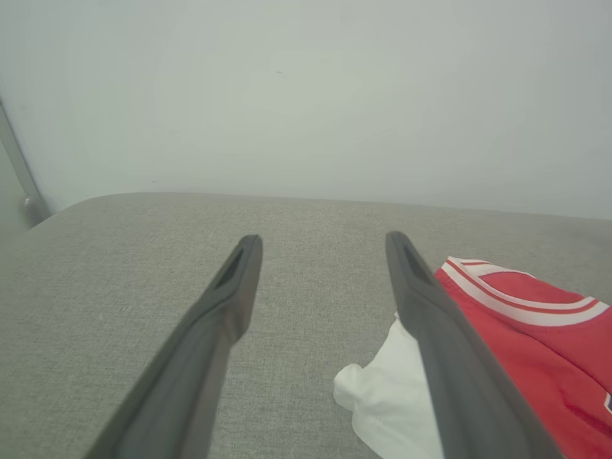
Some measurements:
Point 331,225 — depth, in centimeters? 41 cm
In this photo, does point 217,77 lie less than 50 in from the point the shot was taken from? yes
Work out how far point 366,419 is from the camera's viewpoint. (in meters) 0.20 m
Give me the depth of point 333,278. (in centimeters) 31 cm
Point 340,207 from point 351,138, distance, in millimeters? 212 mm
